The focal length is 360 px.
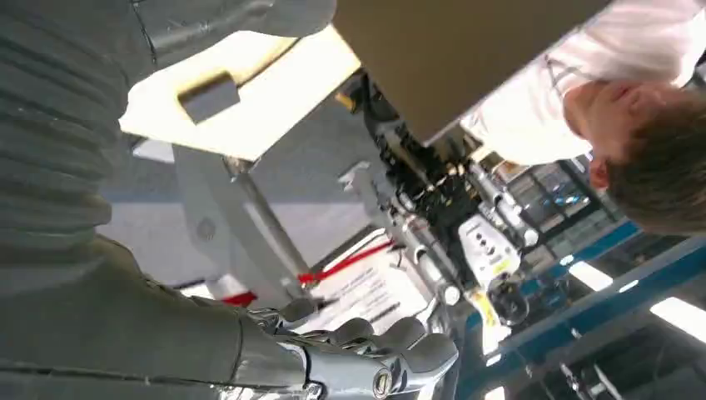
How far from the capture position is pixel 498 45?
0.273 m

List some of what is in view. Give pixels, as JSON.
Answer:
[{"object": "grey block", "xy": [208, 96]}]

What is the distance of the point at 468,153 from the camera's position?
2.145m
